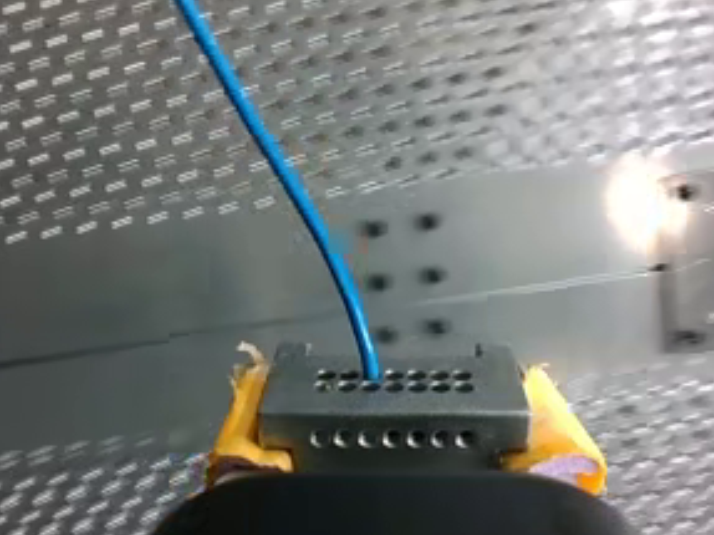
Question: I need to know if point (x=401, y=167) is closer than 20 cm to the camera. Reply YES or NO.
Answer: NO

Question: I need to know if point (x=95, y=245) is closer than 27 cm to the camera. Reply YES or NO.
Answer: NO

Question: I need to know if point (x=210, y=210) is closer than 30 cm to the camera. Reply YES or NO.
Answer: NO

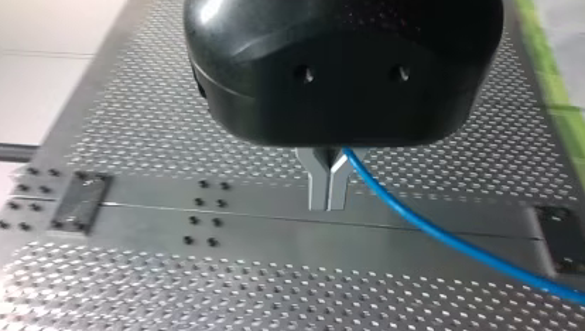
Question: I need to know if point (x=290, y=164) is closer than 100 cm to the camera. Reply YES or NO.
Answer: YES

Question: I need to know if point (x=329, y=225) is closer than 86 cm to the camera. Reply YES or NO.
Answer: YES

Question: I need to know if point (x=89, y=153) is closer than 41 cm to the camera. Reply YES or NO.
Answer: NO

